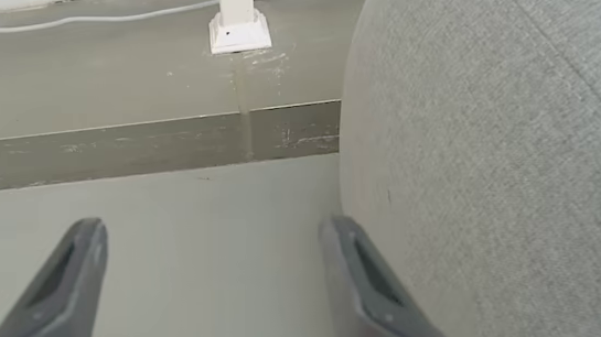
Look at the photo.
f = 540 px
Q: Tell me how far into the scene pixel (113, 83) sits, measured from the camera. Tell me briefly.
A: Roughly 61.4 centimeters.
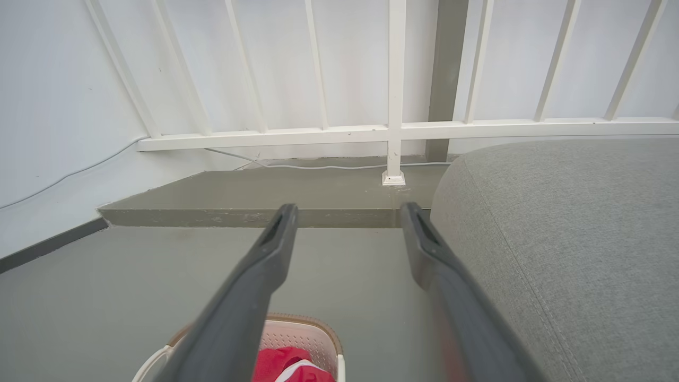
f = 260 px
Q: Tell me how far into the scene pixel (385, 98) sits, measured from the camera. Tell me briefly.
A: Roughly 93.8 centimeters.
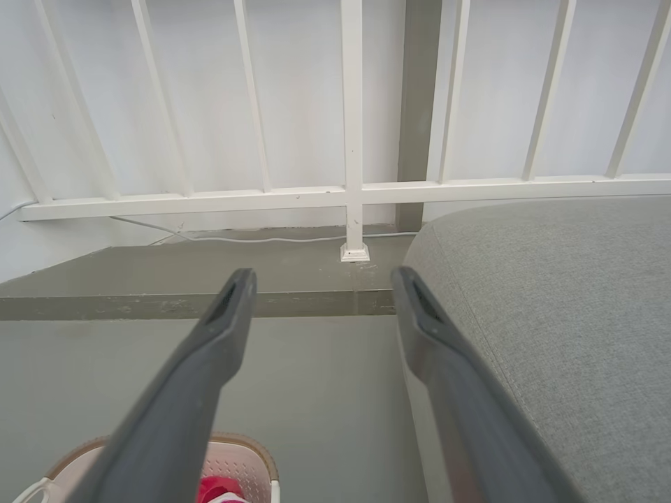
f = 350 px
Q: Tell me how far into the scene pixel (296, 47) sits, measured from the camera. Tell me briefly.
A: Roughly 86.1 centimeters.
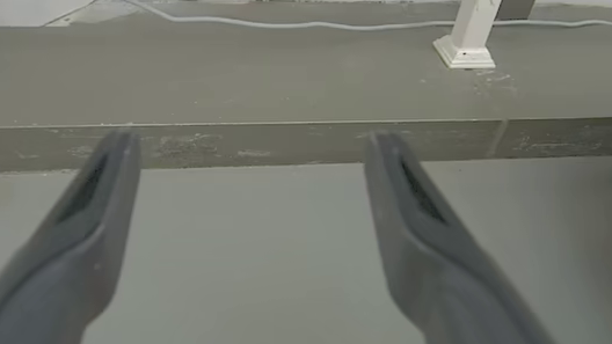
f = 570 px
Q: Tell me how far into the scene pixel (110, 73) sits, measured from the camera. Tell me briefly.
A: Roughly 76.3 centimeters.
